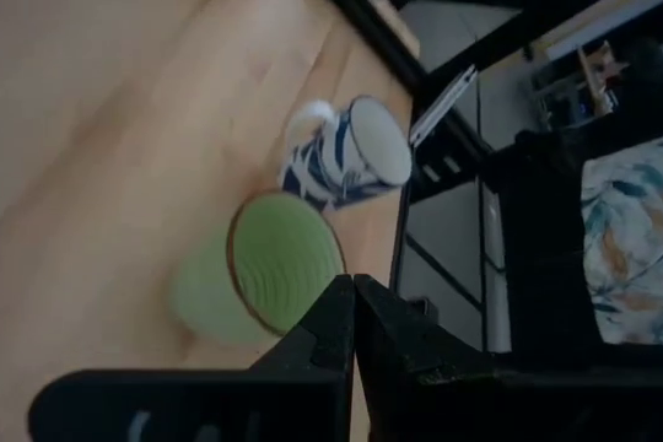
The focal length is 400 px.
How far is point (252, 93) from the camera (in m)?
0.412
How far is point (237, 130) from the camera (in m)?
0.381
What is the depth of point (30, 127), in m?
0.255
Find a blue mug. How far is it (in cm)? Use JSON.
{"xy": [344, 167], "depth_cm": 33.3}
